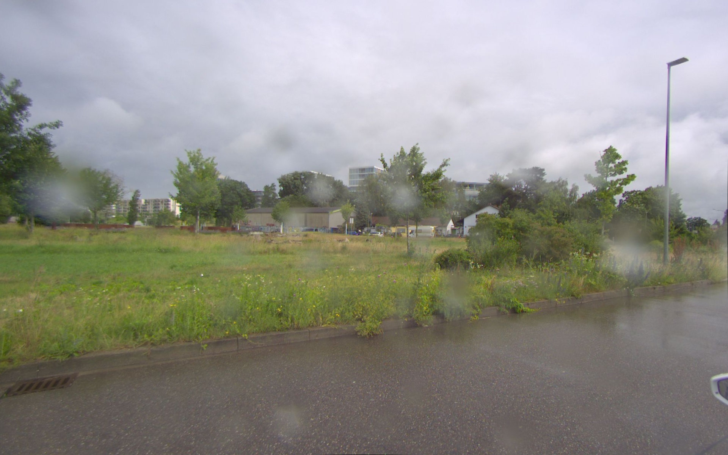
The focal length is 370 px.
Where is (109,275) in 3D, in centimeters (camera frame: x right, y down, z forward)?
(-598, 100, 868)

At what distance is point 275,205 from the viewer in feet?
233

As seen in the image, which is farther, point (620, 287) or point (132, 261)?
point (132, 261)

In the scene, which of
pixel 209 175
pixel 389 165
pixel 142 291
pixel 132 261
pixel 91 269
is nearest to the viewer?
pixel 142 291

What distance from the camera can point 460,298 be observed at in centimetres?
688

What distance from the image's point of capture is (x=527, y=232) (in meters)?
15.2

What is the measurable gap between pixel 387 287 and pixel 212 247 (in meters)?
13.8

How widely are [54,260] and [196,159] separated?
61.1ft

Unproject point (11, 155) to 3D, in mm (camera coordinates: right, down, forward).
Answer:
(-20263, -4107, 21315)

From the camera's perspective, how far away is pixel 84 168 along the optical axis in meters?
44.2

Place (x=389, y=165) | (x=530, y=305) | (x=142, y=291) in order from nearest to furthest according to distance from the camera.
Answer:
1. (x=142, y=291)
2. (x=530, y=305)
3. (x=389, y=165)

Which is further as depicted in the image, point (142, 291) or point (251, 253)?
point (251, 253)

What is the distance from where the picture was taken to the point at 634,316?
10.5 metres

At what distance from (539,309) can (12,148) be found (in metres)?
29.0

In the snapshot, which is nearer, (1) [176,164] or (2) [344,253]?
(2) [344,253]

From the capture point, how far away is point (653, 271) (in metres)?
11.8

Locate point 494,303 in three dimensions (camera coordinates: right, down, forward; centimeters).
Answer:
(265, 146, 772)

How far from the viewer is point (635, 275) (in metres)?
11.1

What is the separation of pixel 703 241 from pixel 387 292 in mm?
30581

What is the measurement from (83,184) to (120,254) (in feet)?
126

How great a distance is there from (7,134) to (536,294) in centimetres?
2672

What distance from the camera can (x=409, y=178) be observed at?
17992 mm

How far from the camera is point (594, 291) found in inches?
378
